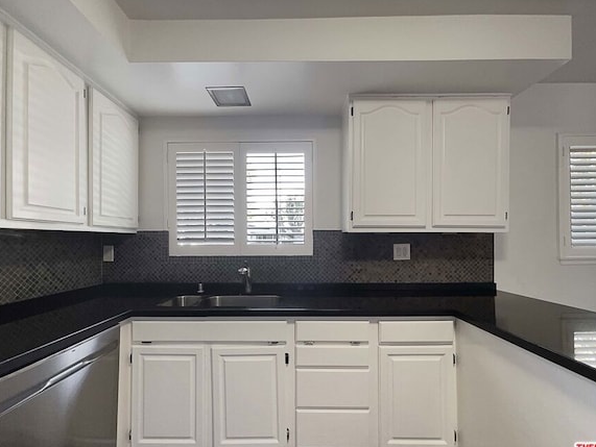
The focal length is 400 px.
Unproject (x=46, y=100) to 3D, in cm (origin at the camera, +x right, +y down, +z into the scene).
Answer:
(-111, -54, 175)

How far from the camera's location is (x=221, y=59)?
196 cm

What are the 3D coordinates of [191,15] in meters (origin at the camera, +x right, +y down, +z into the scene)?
(-0.52, -1.01, 1.93)

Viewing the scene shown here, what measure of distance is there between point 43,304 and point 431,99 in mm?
2505

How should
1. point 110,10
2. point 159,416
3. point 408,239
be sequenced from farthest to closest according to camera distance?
1. point 408,239
2. point 159,416
3. point 110,10

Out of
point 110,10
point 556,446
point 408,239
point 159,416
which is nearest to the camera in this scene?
point 556,446

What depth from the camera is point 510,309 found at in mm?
2030

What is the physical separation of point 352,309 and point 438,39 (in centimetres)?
144

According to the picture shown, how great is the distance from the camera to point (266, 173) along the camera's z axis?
9.34 ft

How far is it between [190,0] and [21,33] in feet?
2.32

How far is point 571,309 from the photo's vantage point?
6.39 ft

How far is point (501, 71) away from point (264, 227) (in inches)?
67.3

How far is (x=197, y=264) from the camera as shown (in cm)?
283

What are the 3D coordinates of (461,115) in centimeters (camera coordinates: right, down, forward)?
(100, -66, 244)

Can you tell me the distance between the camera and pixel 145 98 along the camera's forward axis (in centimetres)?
245

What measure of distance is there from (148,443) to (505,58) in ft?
8.93

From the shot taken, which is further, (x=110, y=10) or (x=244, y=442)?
(x=244, y=442)

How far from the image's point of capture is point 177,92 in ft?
7.71

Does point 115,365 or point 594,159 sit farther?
point 594,159

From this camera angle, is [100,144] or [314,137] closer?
[100,144]

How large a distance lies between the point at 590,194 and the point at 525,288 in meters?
0.81

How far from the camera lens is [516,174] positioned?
287 cm

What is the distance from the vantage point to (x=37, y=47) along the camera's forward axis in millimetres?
1690
